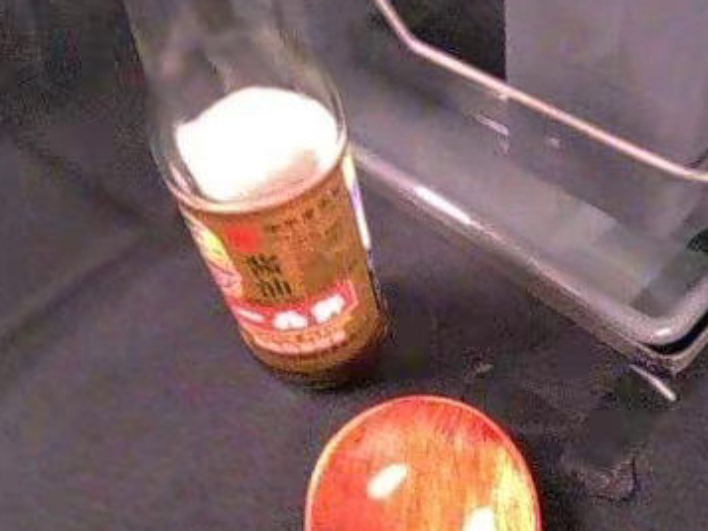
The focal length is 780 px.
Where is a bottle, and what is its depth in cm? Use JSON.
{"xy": [246, 125], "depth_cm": 17.7}
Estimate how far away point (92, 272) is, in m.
0.303
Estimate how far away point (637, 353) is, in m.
0.250
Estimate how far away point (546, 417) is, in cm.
24.8
